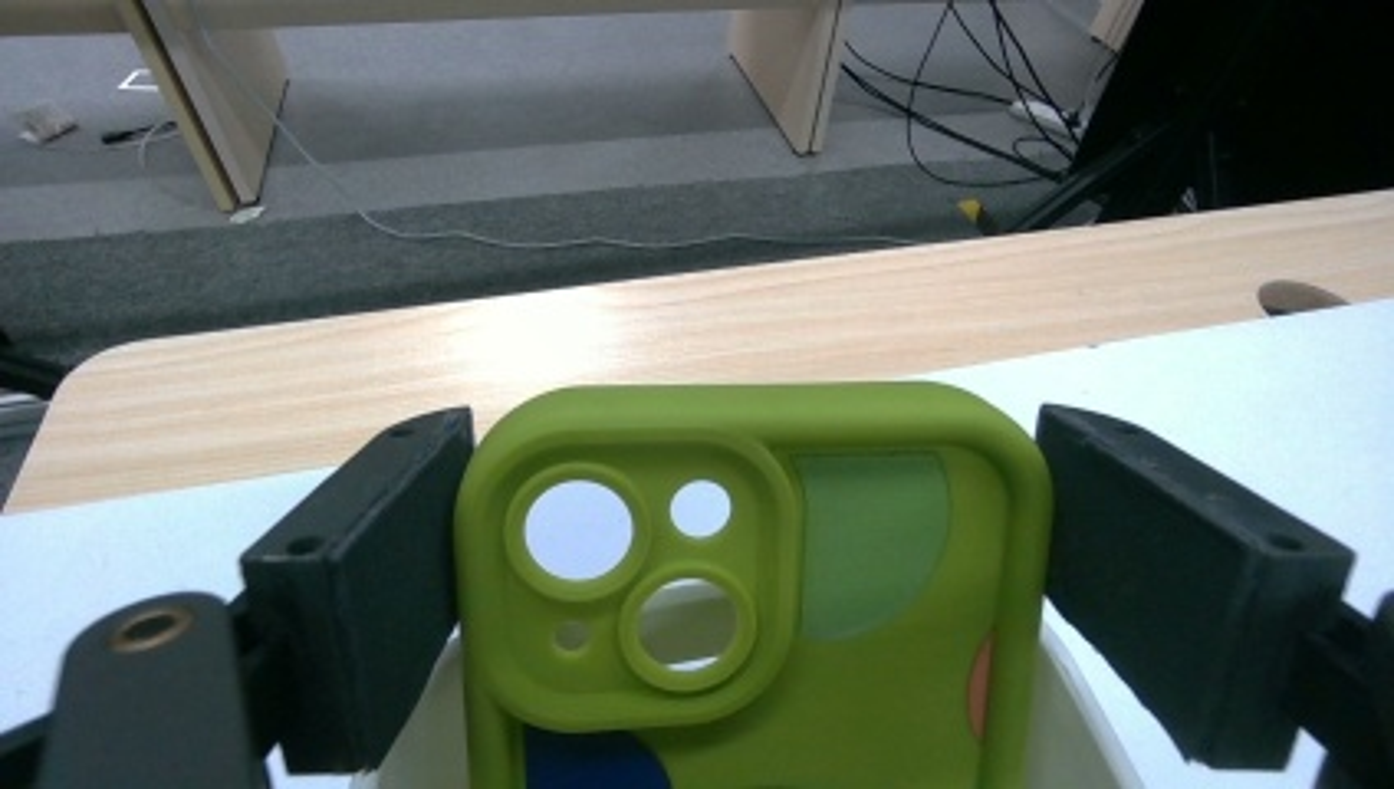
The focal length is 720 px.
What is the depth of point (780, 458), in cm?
7.7
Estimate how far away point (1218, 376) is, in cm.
28.7
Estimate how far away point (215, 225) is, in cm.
134.6
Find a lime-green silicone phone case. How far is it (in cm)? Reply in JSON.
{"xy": [751, 550], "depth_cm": 7.8}
